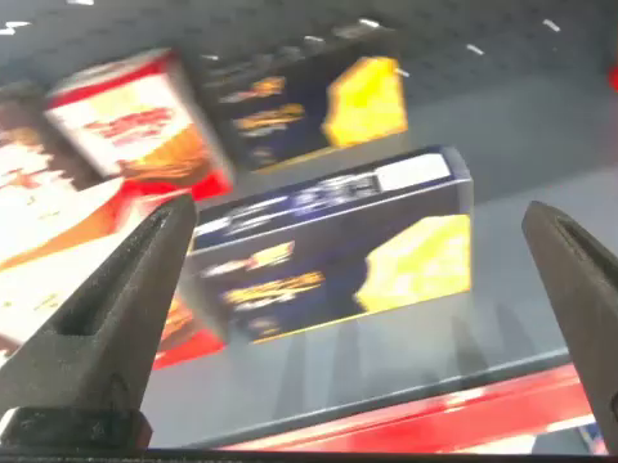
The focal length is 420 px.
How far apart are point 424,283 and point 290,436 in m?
0.128

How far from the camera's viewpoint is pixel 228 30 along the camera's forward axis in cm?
36.0

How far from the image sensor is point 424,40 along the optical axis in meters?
0.386

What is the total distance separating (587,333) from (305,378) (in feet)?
0.706

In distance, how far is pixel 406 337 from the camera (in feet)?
0.903

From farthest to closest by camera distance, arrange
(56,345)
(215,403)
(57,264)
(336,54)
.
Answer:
(336,54)
(215,403)
(57,264)
(56,345)

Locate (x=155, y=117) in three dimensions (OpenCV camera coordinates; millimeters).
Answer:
(-130, -97, 361)

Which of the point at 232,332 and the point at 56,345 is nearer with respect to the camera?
the point at 56,345

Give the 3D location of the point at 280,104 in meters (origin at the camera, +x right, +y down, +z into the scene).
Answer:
(-0.025, -0.114, 0.378)

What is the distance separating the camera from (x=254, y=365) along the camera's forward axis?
29.5 centimetres

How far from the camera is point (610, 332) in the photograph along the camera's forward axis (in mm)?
78

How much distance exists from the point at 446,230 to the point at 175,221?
0.172 m

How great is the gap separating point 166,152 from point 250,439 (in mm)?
255

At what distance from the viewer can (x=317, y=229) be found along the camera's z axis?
0.753ft

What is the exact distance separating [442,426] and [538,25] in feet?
1.220

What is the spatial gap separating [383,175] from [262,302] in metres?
0.113

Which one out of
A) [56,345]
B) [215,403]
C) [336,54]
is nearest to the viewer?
[56,345]

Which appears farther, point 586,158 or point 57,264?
point 586,158

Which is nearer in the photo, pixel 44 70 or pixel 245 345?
pixel 245 345

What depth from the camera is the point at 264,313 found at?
282 millimetres

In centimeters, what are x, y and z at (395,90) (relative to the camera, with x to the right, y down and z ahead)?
(8.0, -12.9, 38.1)

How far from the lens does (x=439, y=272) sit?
262mm

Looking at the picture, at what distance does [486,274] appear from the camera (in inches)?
11.33
